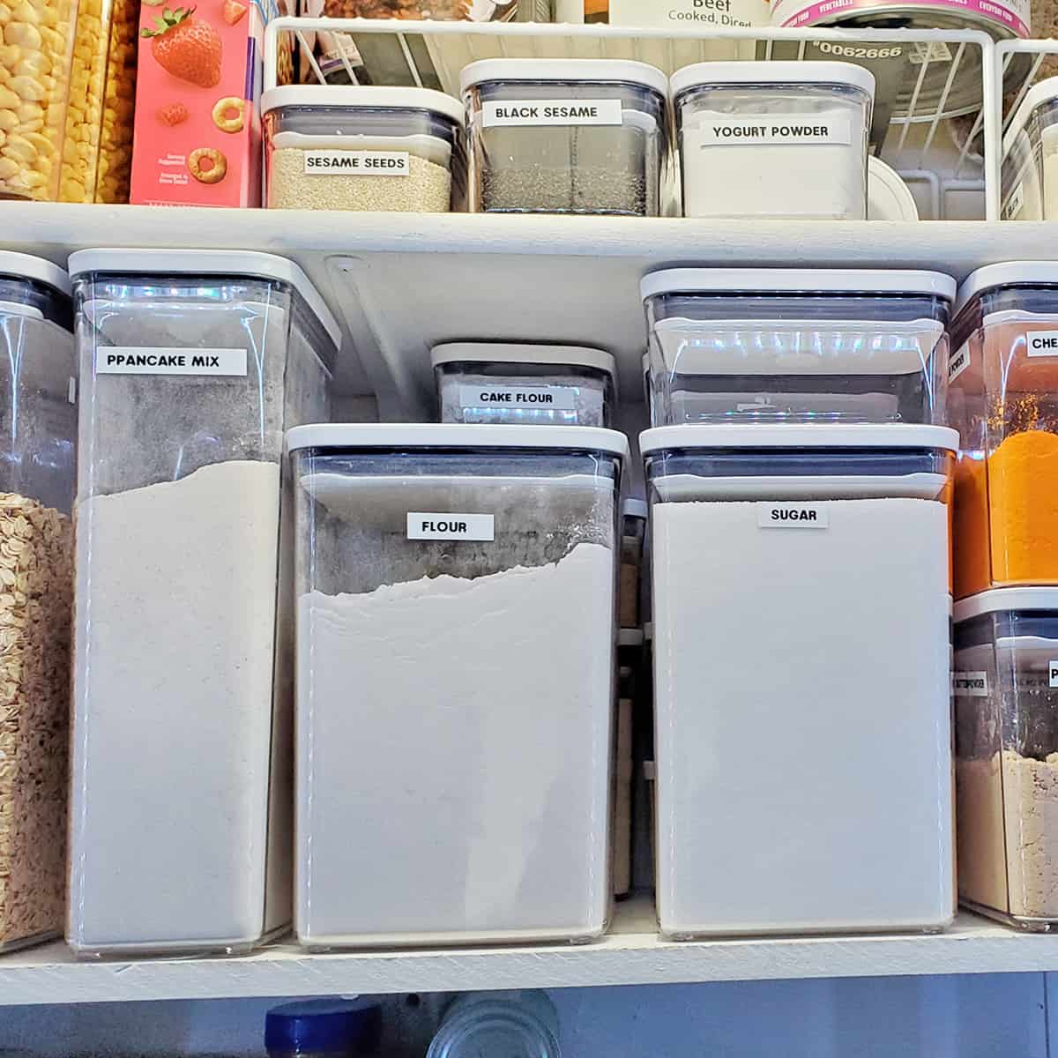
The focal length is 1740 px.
Would you mind estimating how wide the clear storage container at (x=189, y=593) is? -> 9.6 centimeters
Figure out the length of the clear storage container at (x=189, y=593). -> 32.1 centimeters
How long is the white container lid at (x=455, y=438)? -> 16.1 centimeters
The sesame seeds container at (x=363, y=148) vs the white label sticker at (x=774, y=130): which is larger in real life? -> The sesame seeds container
